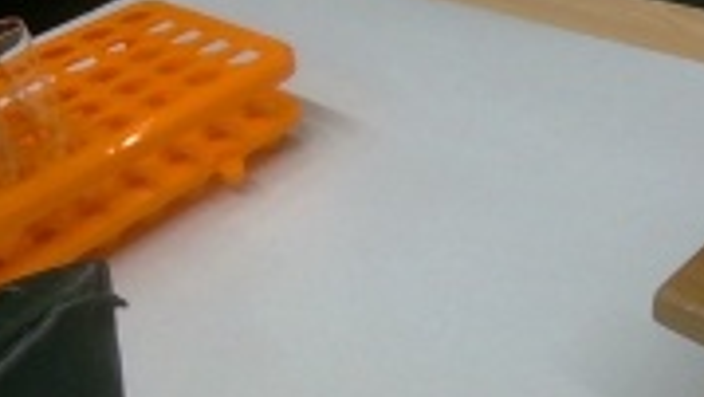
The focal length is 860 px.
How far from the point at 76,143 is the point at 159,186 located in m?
0.036

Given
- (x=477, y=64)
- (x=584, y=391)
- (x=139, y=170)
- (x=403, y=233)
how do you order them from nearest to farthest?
(x=584, y=391), (x=403, y=233), (x=139, y=170), (x=477, y=64)

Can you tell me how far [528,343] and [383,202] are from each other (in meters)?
0.106

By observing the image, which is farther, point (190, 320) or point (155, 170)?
point (155, 170)

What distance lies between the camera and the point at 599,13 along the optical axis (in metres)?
0.523

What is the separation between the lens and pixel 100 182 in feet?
1.141

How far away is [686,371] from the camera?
26.4cm

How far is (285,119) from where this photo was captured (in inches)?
15.93

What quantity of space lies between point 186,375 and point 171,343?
20 millimetres

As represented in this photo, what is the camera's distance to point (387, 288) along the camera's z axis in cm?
32.2

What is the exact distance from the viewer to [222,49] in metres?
0.408

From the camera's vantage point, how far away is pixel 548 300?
30.1cm

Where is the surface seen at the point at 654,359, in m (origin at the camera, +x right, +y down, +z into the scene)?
(0.100, 0.053, 0.270)

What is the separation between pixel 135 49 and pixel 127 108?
0.059m

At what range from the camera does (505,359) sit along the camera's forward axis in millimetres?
283

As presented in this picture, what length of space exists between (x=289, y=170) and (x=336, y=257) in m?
0.072

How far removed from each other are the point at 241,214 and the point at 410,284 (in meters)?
0.093

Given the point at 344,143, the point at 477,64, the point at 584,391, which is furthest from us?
the point at 477,64

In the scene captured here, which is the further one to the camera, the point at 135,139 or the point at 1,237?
the point at 135,139

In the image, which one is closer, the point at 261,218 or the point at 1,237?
the point at 1,237

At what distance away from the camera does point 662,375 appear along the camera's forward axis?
0.866 feet

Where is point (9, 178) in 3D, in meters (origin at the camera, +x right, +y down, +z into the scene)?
(-0.129, -0.007, 0.339)

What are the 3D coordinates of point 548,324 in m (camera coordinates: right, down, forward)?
(0.069, 0.044, 0.293)
